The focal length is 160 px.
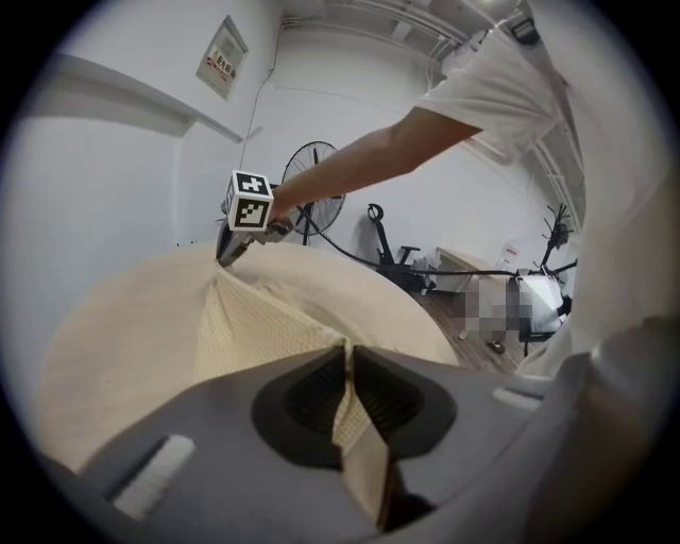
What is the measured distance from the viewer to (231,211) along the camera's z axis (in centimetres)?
21.7

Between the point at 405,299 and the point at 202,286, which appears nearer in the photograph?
the point at 202,286

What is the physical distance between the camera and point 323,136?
1279mm

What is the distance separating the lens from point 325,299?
1.319 ft

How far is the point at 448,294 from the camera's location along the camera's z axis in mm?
2387

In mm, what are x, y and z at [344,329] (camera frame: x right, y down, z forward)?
(2, 120, 303)

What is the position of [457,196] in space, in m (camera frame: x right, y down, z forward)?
(1.440, -0.928, 1.677)

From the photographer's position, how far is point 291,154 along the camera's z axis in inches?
51.43

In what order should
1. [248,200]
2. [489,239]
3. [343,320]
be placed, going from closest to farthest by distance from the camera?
1. [248,200]
2. [343,320]
3. [489,239]

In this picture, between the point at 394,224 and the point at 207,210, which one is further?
the point at 394,224

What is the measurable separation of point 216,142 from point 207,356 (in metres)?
1.495

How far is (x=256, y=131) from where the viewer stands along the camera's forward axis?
114.3cm

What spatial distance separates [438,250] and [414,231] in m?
0.474

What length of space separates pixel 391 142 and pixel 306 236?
128.0 centimetres

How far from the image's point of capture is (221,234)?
0.968ft

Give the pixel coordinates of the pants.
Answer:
(255, 325)

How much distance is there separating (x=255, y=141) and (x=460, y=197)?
241.7cm

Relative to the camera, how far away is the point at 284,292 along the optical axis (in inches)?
13.91
